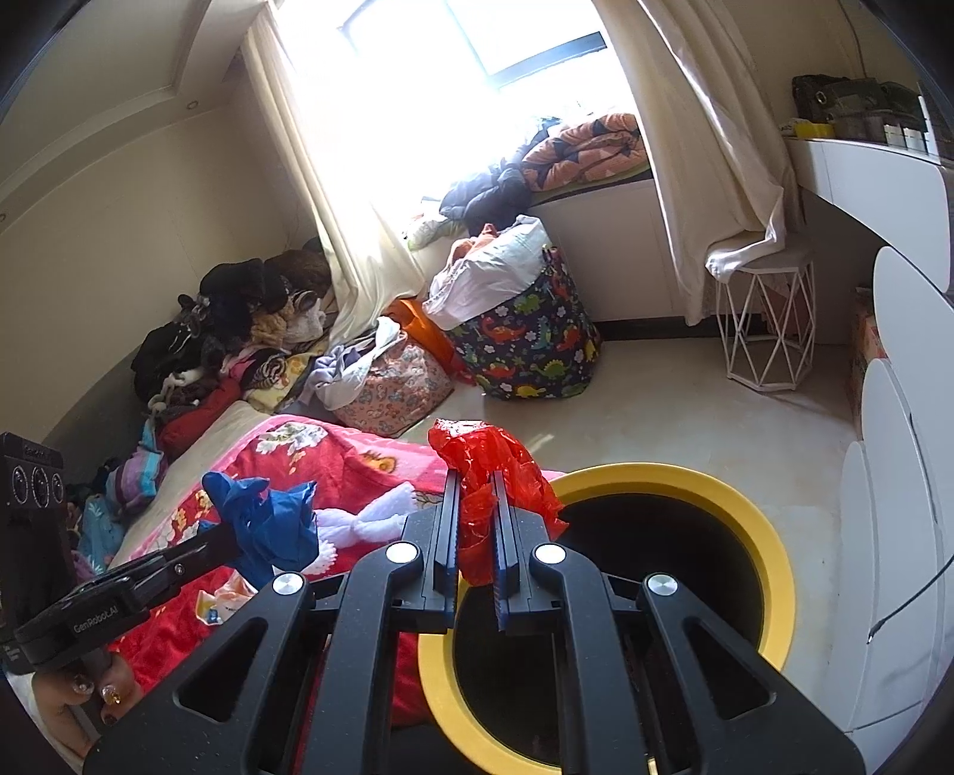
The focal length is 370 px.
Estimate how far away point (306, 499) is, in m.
0.15
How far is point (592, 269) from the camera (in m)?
1.33
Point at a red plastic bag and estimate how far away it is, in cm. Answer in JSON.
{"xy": [471, 448], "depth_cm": 12.7}
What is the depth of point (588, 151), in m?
1.05
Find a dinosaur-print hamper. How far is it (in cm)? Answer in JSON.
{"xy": [535, 346], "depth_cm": 120.0}
